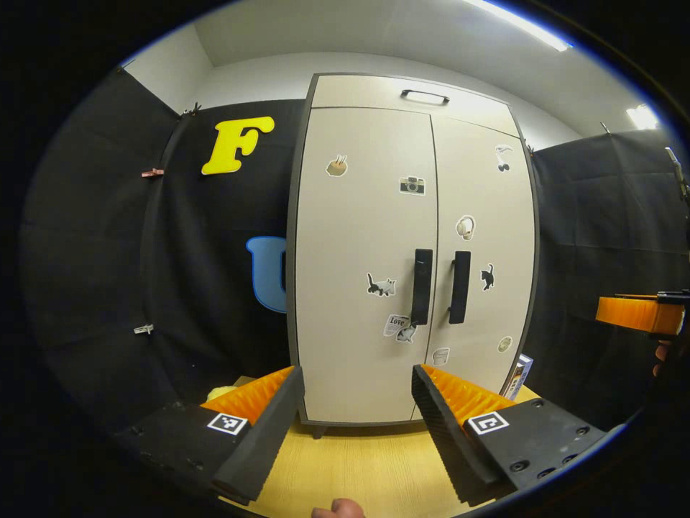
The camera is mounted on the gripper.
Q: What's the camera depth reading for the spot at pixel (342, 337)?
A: Depth: 15.6 inches.
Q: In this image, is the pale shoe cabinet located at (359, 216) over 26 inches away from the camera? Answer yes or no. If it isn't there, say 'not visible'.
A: no
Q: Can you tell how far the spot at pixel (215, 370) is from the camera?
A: The depth is 30.4 inches.
